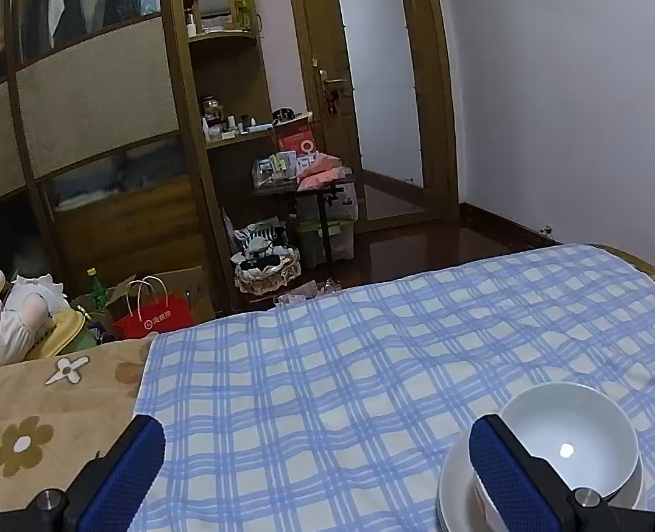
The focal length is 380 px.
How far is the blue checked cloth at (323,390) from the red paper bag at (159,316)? 77 cm.
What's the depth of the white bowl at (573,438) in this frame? 22 cm.
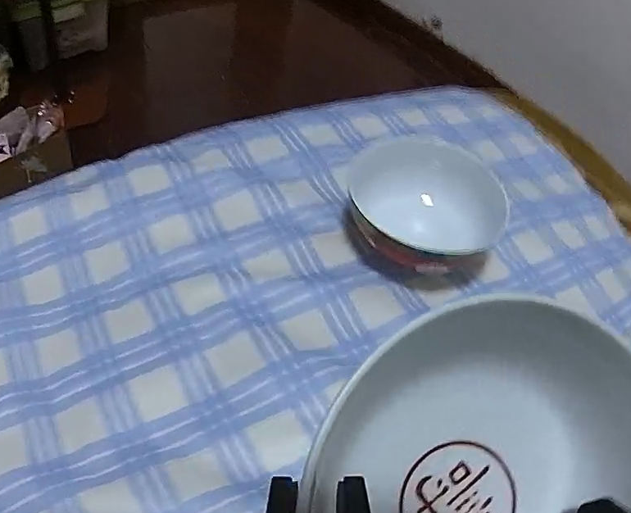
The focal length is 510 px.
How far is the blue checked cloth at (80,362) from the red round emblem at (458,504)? 24 cm.
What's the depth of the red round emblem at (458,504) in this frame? 14 cm.
